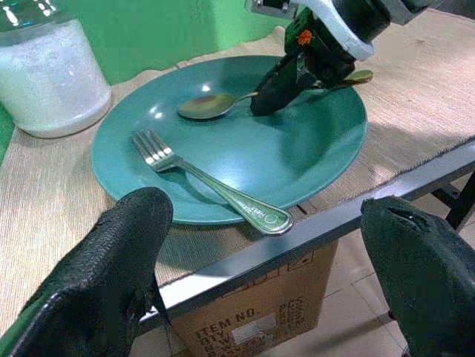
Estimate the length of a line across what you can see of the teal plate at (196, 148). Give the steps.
Physical size ≈ 21.6 cm
Edge pixels: (95, 177), (362, 101)
Size in the image = √((362 − 95)² + (177 − 101)²) = 278 px
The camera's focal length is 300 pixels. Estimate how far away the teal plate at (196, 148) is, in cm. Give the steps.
Distance = focal length × physical size / size in the image = 300 × 21.6 / 278 = 23.3 cm
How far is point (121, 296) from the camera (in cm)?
6.7
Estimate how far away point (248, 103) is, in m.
0.320
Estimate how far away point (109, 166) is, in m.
0.243
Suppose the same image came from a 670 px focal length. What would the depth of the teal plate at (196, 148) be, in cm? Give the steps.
Distance = focal length × physical size / size in the image = 670 × 21.6 / 278 = 52.1 cm
